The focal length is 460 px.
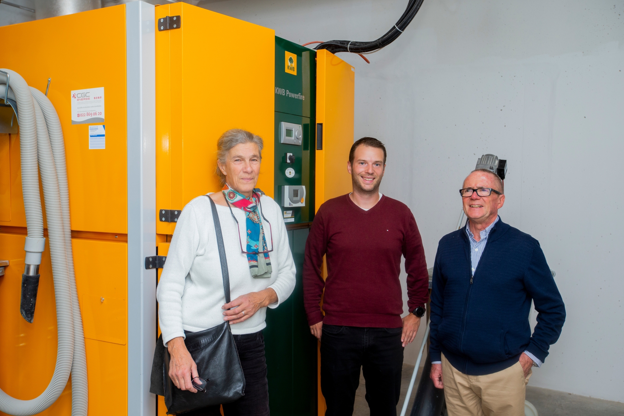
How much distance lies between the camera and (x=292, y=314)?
102 inches

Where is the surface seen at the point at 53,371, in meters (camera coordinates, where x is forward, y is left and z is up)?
(2.18, 1.23, -0.77)

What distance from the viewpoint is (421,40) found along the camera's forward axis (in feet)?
13.3

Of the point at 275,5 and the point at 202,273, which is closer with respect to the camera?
the point at 202,273

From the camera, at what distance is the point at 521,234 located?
75.2 inches

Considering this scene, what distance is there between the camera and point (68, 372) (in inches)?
79.3

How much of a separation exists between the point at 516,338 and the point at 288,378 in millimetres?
1271

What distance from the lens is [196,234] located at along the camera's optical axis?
1.72 metres

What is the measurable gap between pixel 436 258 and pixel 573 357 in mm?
2286

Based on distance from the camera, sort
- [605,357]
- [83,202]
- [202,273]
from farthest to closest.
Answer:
[605,357] > [83,202] > [202,273]

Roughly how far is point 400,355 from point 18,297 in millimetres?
1956

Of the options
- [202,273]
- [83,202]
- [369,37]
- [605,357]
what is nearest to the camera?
[202,273]

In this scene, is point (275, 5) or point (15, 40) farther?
point (275, 5)

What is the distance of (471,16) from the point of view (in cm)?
387

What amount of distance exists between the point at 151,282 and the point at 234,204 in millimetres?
502

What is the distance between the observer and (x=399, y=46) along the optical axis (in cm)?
418

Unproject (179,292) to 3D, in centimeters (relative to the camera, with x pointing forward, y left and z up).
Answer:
(169, 49, -31)

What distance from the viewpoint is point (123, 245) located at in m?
1.97

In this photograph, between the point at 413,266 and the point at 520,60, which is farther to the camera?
the point at 520,60

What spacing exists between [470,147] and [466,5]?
1.18m

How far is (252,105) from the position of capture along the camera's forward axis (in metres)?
2.26

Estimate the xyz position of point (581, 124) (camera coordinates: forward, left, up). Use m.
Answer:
(3.57, -2.07, 0.64)

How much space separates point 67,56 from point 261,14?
2995 mm
